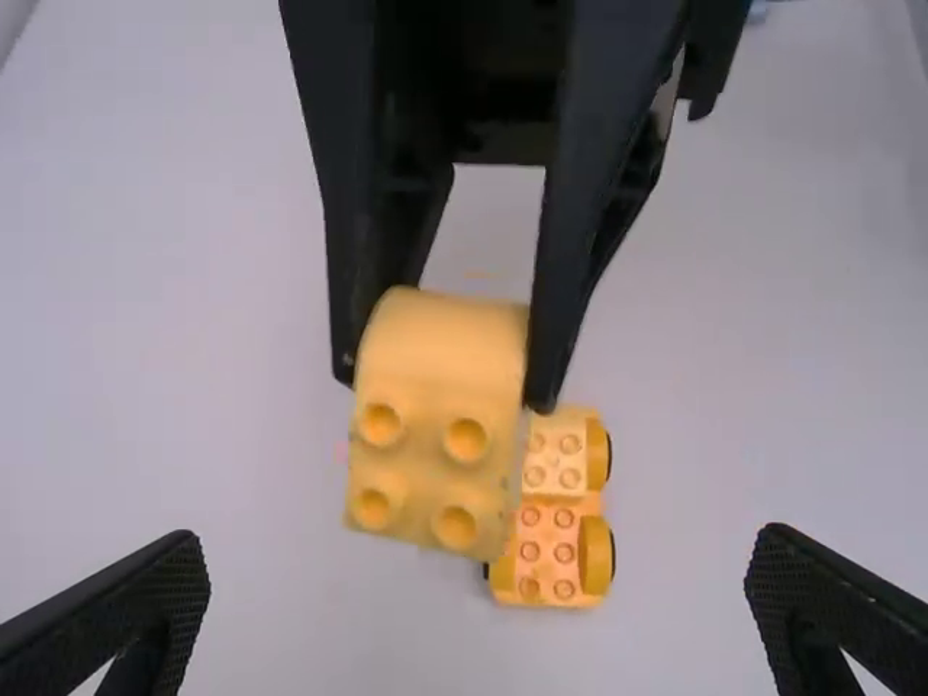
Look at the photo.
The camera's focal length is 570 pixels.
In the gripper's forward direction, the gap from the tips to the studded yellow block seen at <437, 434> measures 0.6 inches.
